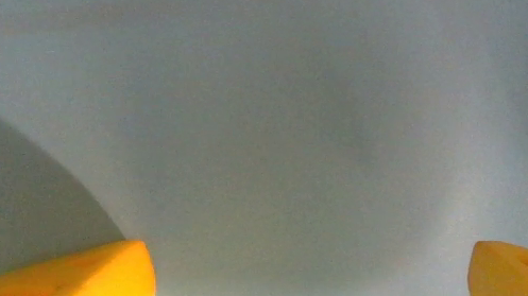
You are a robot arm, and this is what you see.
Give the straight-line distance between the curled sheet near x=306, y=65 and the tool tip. 1.8 inches.
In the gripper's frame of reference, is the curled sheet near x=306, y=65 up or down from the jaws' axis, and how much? 1.4 inches up.
